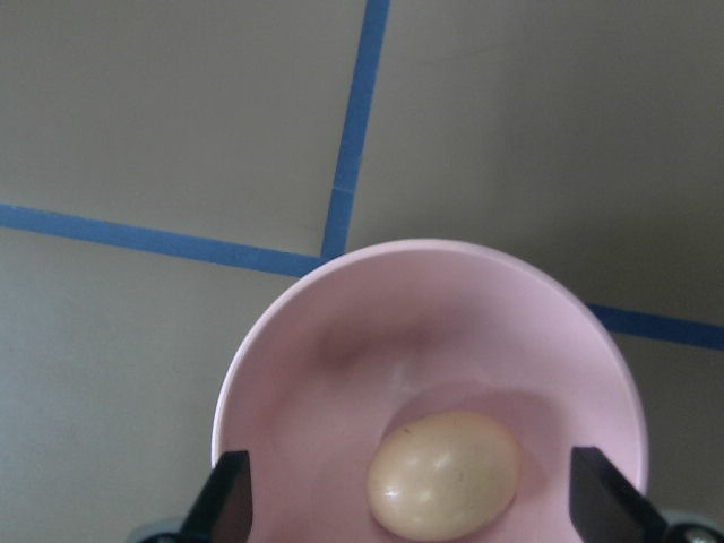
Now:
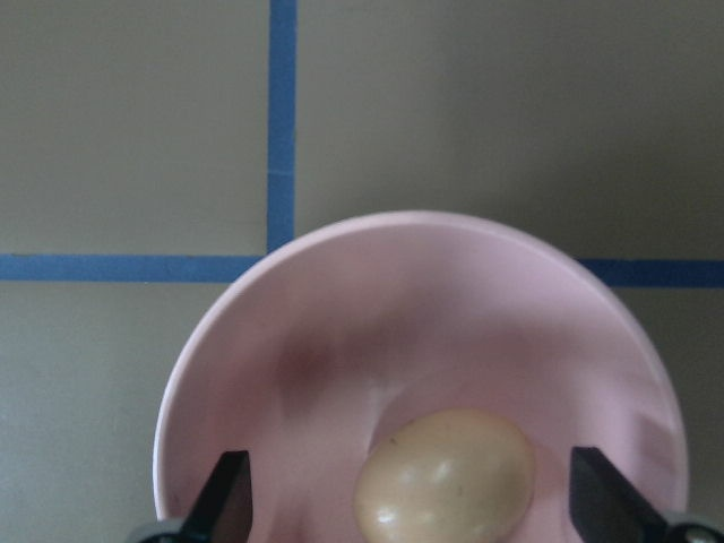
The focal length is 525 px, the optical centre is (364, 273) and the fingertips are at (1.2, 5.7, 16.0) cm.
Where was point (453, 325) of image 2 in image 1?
[470, 341]
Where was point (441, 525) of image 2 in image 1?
[440, 503]
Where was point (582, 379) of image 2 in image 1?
[571, 402]
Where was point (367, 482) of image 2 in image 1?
[380, 461]
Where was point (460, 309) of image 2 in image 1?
[479, 328]
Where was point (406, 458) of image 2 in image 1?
[416, 445]
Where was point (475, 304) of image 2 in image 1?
[492, 327]
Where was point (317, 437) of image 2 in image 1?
[342, 416]
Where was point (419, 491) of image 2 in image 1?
[424, 473]
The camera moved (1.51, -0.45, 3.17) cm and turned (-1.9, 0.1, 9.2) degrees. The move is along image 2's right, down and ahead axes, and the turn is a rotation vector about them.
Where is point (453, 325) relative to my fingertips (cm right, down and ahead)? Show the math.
Match in image 1: (470, 341)
Lens distortion: small
Without the rotation = (470, 341) rotated by (1.9, -0.1, -9.2) degrees = (477, 306)
Shift in x = 477 − 453 = 24 px
Pixels from centre = 477 − 364 = 113 px
Depth = (focal length × move right − pixels from centre × move ahead) / shift = (525 × 1.51 − 113 × 3.17) / 24 = (792.75 − 358.21) / 24 = 434.54 / 24 = 18.1 cm
Right of the camera = (x − centre x) × depth / focal length = (453 − 364) × 18.1 / 525 = 3.1 cm
Down from the camera = (y − centre y) × depth / focal length = (325 − 273) × 18.1 / 525 = 1.8 cm
Offset = (right, down, depth) − fingertips = (3.1, 1.8, 18.1) − (1.2, 5.7, 16.0) = (1.9, -3.9, 2.1) cm
Between the fingers? no
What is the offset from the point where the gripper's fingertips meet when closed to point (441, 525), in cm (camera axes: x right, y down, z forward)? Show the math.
Match in image 1: (440, 503)
Lens distortion: small
Without the rotation = (440, 503) rotated by (1.9, -0.1, -9.2) degrees = (472, 468)
Shift in y = 468 − 525 = -57 px
Pixels from centre = 468 − 273 = 195 px
Depth = (focal length × move down − pixels from centre × move ahead) / shift = (525 × (-0.45) − 195 × 3.17) / (-57) = (-236.25 − 618.15) / (-57) = -854.4 / (-57) = 15.0 cm
Right of the camera = (x − centre x) × depth / focal length = (441 − 364) × 15.0 / 525 = 2.2 cm
Down from the camera = (y − centre y) × depth / focal length = (525 − 273) × 15.0 / 525 = 7.2 cm
Offset = (right, down, depth) − fingertips = (2.2, 7.2, 15.0) − (1.2, 5.7, 16.0) = (1.0, 1.5, -1.0) cm
Between the fingers? maybe
